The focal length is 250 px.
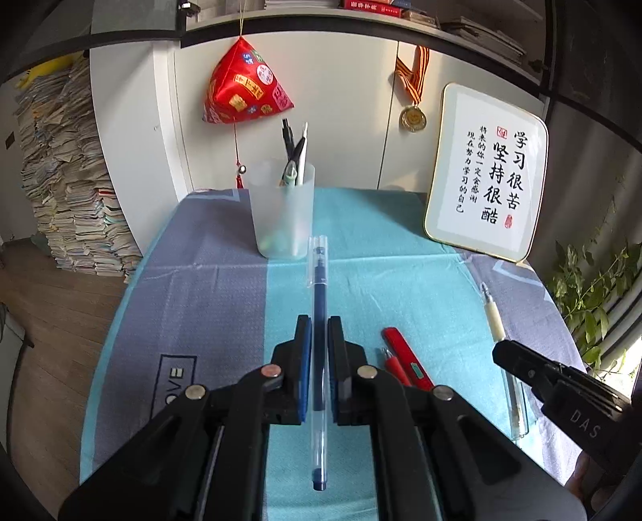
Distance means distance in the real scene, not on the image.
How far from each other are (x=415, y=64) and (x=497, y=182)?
365 mm

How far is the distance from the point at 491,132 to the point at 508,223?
137 mm

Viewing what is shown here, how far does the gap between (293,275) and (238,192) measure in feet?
0.712

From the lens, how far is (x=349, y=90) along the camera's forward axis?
0.457 meters

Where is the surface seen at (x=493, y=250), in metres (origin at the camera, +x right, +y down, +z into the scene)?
(0.255, -0.017, 0.303)

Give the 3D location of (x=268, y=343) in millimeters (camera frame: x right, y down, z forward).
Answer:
(-48, 72, 206)

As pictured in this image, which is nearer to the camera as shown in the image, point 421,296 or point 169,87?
point 421,296

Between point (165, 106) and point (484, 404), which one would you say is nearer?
point (484, 404)

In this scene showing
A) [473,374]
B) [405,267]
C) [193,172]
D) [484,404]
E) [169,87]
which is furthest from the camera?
[193,172]

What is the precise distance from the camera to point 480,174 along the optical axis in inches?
10.91

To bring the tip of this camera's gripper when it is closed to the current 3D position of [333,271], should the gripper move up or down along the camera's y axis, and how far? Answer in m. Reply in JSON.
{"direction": "up", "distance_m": 0.023}

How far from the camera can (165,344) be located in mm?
189

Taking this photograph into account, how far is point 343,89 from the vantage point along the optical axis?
455mm

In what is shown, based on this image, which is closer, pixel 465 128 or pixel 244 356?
pixel 244 356

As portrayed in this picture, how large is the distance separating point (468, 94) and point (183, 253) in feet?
1.472

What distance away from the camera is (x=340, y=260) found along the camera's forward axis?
0.284m

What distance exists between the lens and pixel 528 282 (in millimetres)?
272

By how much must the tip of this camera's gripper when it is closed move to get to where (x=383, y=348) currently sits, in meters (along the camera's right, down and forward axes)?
(0.055, 0.043, 0.077)

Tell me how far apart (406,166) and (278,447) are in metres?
0.652

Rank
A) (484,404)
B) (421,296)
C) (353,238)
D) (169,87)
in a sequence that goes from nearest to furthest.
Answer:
(484,404), (421,296), (353,238), (169,87)

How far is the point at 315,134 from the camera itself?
53.3 centimetres

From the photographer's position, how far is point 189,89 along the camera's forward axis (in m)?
0.415

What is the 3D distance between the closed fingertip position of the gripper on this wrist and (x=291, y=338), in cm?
9.1

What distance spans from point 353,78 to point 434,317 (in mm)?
512

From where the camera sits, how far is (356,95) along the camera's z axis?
0.466m

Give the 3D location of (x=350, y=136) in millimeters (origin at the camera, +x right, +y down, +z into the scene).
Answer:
(67, -304, 538)

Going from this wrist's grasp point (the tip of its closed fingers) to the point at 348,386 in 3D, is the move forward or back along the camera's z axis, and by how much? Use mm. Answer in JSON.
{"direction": "back", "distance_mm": 63}
